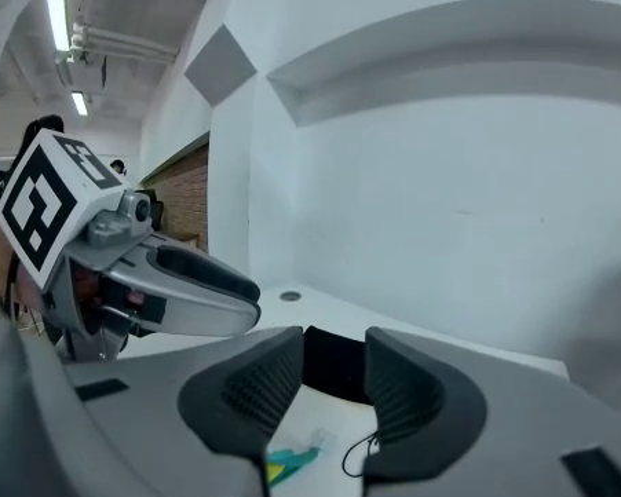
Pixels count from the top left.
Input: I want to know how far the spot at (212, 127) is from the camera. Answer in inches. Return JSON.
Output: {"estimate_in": 32.9}
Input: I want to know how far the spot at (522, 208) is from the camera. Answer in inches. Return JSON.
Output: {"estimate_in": 12.1}
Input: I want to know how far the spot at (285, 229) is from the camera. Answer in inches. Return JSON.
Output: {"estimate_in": 30.4}
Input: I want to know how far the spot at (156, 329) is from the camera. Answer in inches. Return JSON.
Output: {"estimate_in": 4.4}
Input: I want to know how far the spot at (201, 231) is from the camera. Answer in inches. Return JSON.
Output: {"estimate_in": 62.5}
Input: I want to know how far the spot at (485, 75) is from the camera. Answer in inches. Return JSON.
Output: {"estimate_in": 11.2}
